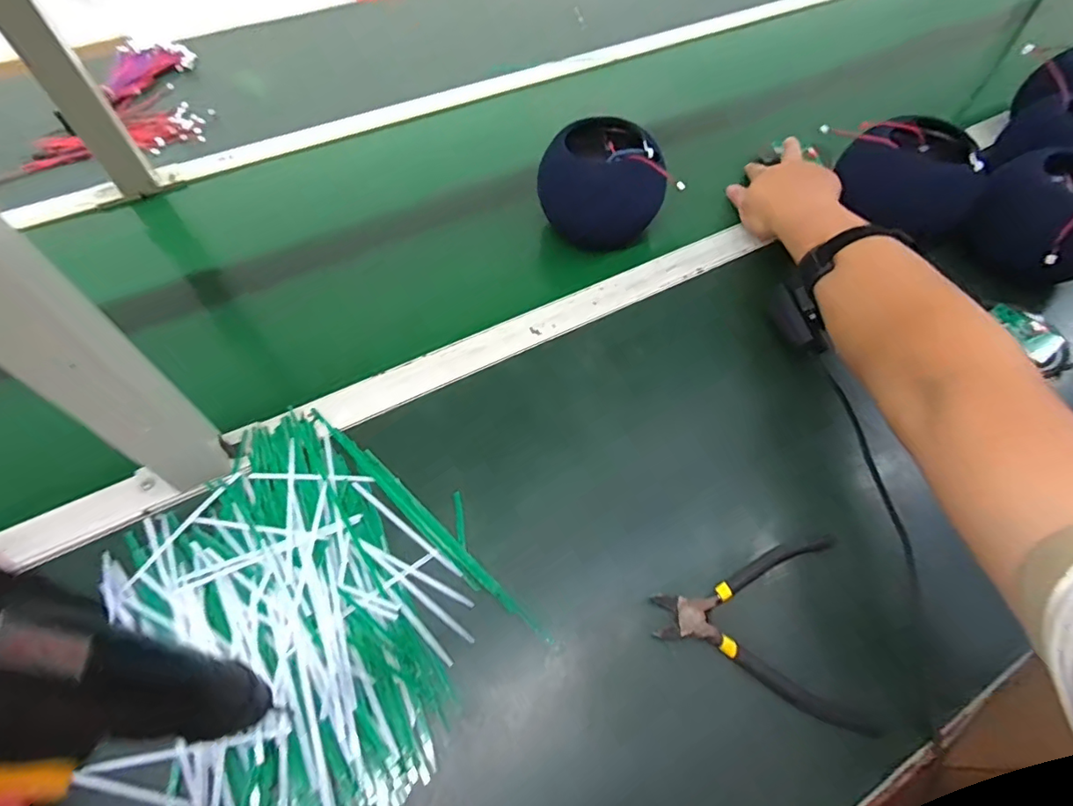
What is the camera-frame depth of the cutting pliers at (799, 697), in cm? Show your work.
Edges: (823, 537), (875, 737)
Physical size across the view ≈ 14.3 cm
Apparent size = √((875 − 823)² + (737 − 537)²) = 207 px
Focal length ≈ 520 px
Depth = focal length × physical size ÷ apparent size = 520 × 14.3 ÷ 207 = 35.9 cm
